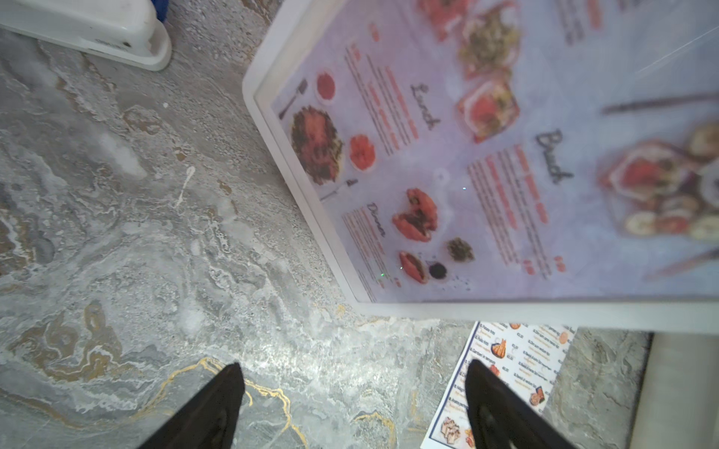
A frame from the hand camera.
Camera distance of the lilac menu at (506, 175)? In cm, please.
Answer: Around 9.0 cm.
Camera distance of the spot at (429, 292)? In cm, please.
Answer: Around 13.9 cm.
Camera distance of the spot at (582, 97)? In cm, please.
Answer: Around 7.0 cm.
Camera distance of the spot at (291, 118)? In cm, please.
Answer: Around 14.5 cm.
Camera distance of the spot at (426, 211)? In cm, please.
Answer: Around 11.7 cm.
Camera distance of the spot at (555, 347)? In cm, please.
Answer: Around 28.9 cm.
